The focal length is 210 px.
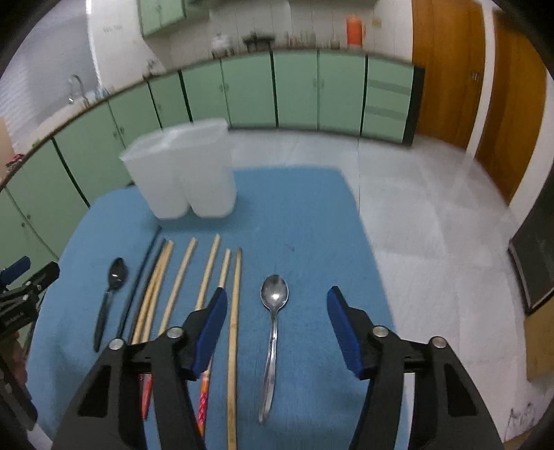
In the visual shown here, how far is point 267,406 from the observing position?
13.6 cm

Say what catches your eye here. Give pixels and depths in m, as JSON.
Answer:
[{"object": "long plain chopstick", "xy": [234, 329], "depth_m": 0.187}, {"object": "holder", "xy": [184, 173], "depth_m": 0.234}, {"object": "metal spoon", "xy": [274, 329], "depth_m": 0.184}]

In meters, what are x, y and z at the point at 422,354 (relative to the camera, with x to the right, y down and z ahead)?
(0.057, 0.046, 0.059)

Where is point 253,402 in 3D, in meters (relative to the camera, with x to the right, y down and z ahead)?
(-0.020, 0.141, 0.139)

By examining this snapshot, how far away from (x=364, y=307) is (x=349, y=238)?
0.303ft

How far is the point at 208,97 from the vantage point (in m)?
1.641

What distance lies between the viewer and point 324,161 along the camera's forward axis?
53.28 inches

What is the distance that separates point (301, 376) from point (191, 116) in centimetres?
235.4

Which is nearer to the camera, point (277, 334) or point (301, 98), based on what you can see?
point (277, 334)

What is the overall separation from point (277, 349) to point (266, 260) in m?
0.101

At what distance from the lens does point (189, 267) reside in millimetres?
239

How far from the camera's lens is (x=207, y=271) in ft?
0.758

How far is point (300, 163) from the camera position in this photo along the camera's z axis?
1346mm

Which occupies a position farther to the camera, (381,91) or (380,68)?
(381,91)

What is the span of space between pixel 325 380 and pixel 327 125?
182.6 centimetres

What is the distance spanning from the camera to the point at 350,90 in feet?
4.243

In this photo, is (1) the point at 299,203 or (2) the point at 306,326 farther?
(1) the point at 299,203

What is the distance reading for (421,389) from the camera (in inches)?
1.93
